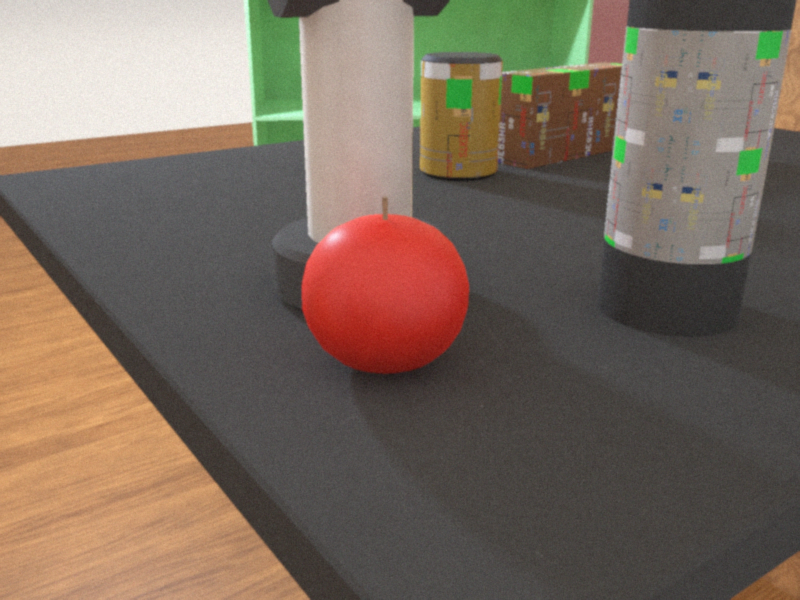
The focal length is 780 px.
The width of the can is 71 mm.
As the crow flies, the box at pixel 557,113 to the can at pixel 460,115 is 132 mm.
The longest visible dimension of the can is 112 mm.
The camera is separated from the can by 698 mm.
